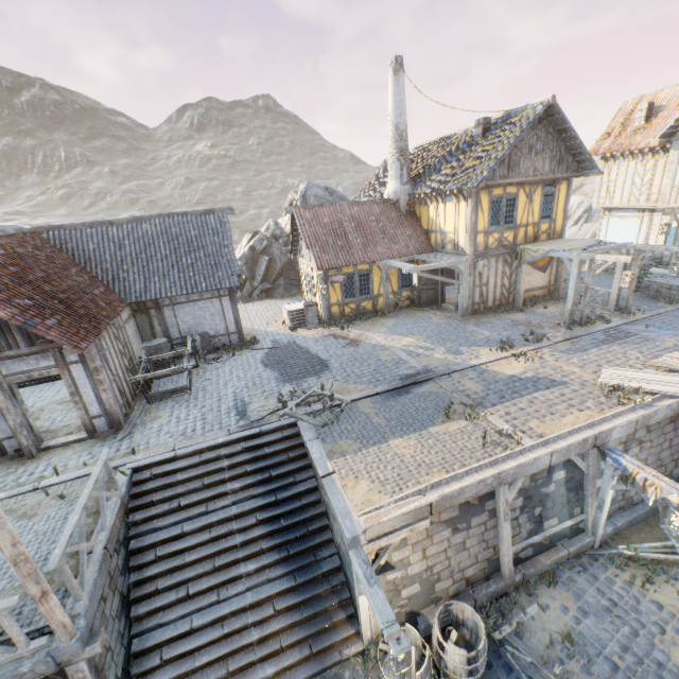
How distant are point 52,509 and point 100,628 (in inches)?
134

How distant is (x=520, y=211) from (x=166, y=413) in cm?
1710

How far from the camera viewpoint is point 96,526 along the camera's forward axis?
23.2ft

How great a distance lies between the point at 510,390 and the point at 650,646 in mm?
5922

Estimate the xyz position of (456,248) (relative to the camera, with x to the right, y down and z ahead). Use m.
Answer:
(5.65, -4.37, 16.36)

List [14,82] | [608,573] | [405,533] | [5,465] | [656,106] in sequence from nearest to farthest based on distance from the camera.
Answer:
[405,533]
[608,573]
[5,465]
[656,106]
[14,82]

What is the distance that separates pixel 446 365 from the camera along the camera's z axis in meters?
12.2

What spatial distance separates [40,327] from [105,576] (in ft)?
18.8

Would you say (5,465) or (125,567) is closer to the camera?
(125,567)

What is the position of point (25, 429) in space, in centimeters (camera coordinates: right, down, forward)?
(-866, 248, 938)

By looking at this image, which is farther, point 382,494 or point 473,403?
point 473,403

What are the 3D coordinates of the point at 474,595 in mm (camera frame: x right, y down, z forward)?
(3116, 5902, 7820)

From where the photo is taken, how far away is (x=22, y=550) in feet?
14.8

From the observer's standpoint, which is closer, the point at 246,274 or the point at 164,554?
the point at 164,554

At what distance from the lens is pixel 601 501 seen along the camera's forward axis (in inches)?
332

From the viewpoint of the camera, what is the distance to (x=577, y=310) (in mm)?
16094

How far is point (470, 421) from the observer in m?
9.16

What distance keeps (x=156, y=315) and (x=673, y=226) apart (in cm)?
2519

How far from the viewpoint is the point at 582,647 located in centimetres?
707

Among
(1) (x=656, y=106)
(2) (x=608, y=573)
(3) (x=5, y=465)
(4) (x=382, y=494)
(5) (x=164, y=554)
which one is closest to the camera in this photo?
(4) (x=382, y=494)

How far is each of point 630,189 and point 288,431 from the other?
23.5 metres

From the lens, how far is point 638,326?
1379 centimetres

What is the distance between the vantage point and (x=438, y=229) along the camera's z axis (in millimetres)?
17406
